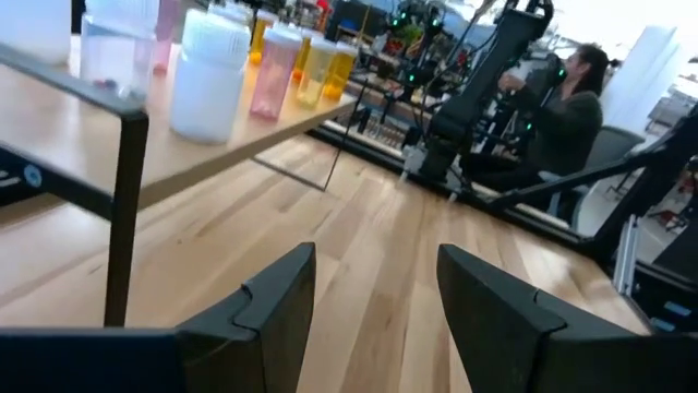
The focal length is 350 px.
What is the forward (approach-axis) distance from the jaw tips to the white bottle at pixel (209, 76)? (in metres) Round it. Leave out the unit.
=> 0.09
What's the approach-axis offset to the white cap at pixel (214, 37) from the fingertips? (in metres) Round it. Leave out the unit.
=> 0.09
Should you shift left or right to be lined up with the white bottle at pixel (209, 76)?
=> left
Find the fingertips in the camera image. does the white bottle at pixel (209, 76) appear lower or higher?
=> higher
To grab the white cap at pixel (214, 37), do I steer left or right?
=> left
